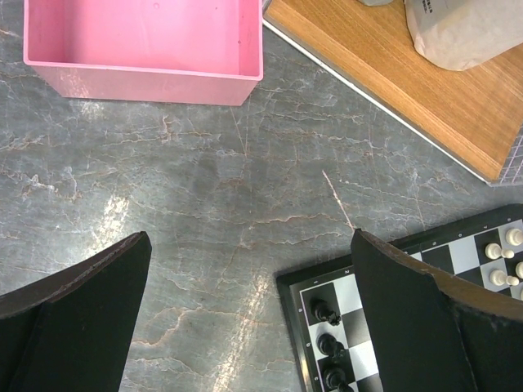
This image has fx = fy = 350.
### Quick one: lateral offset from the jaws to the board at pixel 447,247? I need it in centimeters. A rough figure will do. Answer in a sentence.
For the fingers to line up with the board at pixel 447,247, the hand should shift 19cm right.

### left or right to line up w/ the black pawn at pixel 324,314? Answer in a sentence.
Compared with the jaws, the black pawn at pixel 324,314 is off to the right.

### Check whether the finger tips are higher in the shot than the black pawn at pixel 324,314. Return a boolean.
True.

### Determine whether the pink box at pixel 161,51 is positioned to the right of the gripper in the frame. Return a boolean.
false

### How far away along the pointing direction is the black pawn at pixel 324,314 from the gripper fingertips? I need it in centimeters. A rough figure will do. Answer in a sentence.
The remaining forward travel before the fingers are even with the black pawn at pixel 324,314 is 4cm.

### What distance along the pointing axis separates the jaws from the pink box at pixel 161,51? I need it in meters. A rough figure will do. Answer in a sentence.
Depth-wise, along the approach, the pink box at pixel 161,51 lies in front of the fingers by 0.21m.

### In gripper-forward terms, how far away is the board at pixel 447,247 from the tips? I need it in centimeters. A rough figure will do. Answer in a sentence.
In the pointing direction, the distance still to close between the jaws and the board at pixel 447,247 is 10cm.

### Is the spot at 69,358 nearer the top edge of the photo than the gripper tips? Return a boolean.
False.

